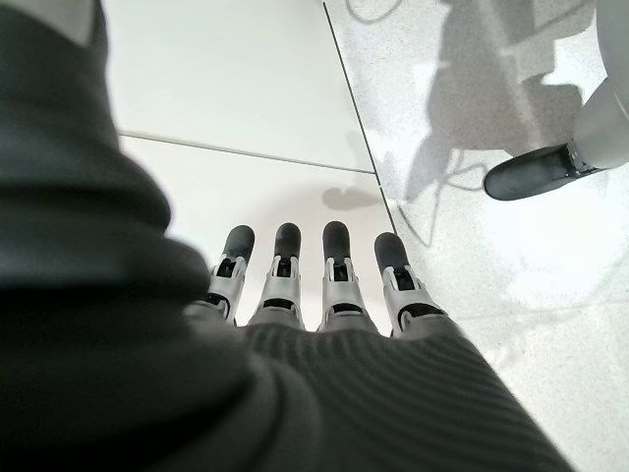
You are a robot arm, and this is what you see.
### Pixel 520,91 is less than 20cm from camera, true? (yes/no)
No.

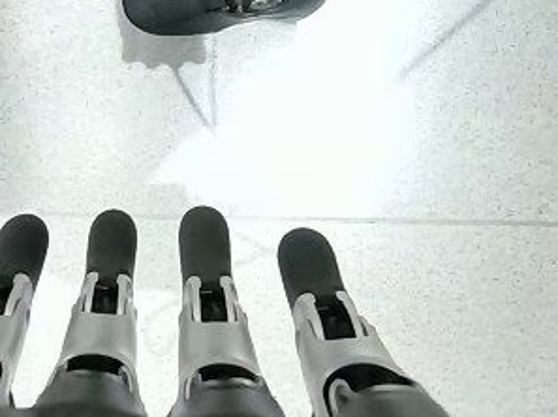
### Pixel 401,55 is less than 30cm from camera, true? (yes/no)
No.

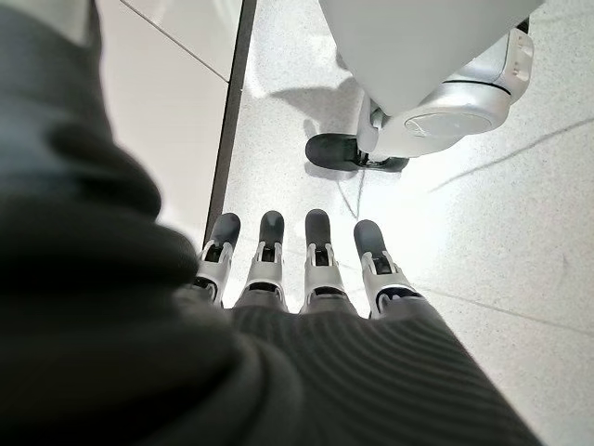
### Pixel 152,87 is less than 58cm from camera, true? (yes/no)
Yes.

